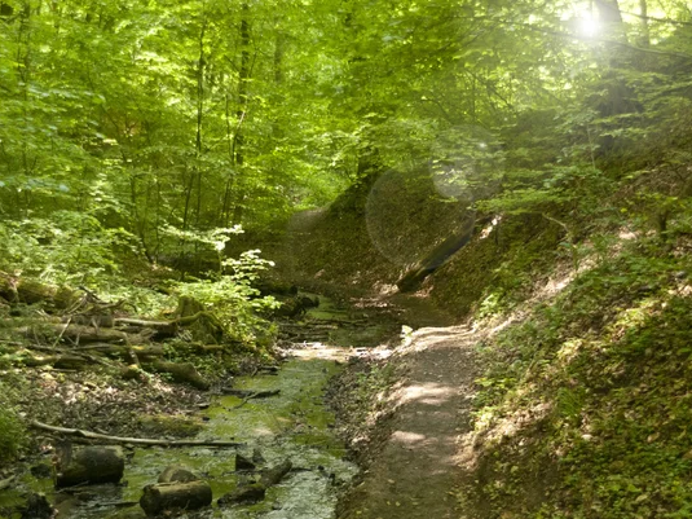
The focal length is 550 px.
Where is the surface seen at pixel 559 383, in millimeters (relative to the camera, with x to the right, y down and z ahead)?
(2513, 1464, 6550)

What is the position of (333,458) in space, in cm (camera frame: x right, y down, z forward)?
(-19, 284, 781)

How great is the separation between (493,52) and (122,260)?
1365cm

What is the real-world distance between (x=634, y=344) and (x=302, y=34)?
17091 millimetres

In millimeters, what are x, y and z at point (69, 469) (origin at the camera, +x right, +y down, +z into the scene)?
(-3259, 2467, 6367)

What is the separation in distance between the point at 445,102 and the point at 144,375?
12122 mm

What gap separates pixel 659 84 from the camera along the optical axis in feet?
39.5

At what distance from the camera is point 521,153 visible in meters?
13.9

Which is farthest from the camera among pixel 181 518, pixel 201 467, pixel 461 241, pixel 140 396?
pixel 461 241

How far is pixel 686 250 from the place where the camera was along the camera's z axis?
24.1ft

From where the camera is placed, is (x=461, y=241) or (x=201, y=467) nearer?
(x=201, y=467)

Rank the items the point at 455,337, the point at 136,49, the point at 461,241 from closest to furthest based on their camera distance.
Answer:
the point at 455,337, the point at 136,49, the point at 461,241

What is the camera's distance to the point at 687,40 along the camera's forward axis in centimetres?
954

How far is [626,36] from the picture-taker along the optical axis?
1066 centimetres

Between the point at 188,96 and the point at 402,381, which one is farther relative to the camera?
the point at 188,96

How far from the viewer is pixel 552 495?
5149mm

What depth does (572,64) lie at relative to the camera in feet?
34.9

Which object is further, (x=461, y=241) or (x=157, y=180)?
(x=461, y=241)

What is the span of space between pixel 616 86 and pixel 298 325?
33.0ft

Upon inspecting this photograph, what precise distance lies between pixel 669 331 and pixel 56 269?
10.2 meters

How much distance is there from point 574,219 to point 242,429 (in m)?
8.42

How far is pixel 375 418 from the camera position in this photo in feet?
28.7

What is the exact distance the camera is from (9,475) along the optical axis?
20.6ft
